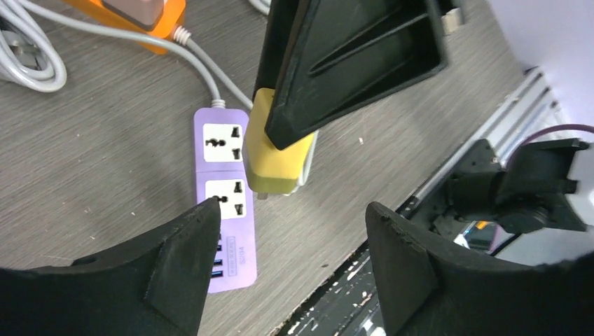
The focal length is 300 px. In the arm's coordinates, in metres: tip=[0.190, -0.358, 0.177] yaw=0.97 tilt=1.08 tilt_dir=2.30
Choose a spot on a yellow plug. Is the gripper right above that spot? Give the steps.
Yellow plug: pixel (273, 164)
Where the gripper would land: (233, 210)
Offset right in the picture ≈ -0.010 m (measured parallel to the ground, though from here the point appears right of the landing spot)
Offset up in the picture ≈ 0.020 m
Picture right, in the arm's axes = (cos(yaw), sin(yaw)) = (cos(0.97), sin(0.97)) = (0.565, 0.825)
Picture up, in the arm's axes = (-sin(yaw), cos(yaw)) = (-0.825, 0.565)
Move = offset right × picture right + offset up × picture up = -0.010 × (0.565, 0.825) + 0.020 × (-0.825, 0.565) = (-0.022, 0.003) m
Target = tip + move = (0.190, -0.358) + (-0.022, 0.003) = (0.168, -0.355) m
Distance to move = √((-0.022)² + 0.003²) = 0.022 m
Lined up (within 0.02 m)? 0.022 ≥ 0.02, so no
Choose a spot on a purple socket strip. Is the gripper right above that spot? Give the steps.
Purple socket strip: pixel (219, 122)
Where the gripper would land: (233, 210)
Offset right in the picture ≈ -0.016 m
Offset up in the picture ≈ 0.075 m
Picture right, in the arm's axes = (cos(yaw), sin(yaw)) = (cos(0.97), sin(0.97)) = (0.565, 0.825)
Picture up, in the arm's axes = (-sin(yaw), cos(yaw)) = (-0.825, 0.565)
Move = offset right × picture right + offset up × picture up = -0.016 × (0.565, 0.825) + 0.075 × (-0.825, 0.565) = (-0.071, 0.029) m
Target = tip + move = (0.190, -0.358) + (-0.071, 0.029) = (0.119, -0.329) m
Distance to move = √((-0.071)² + 0.029²) = 0.077 m
Lined up (within 0.02 m)? 0.077 ≥ 0.02, so no
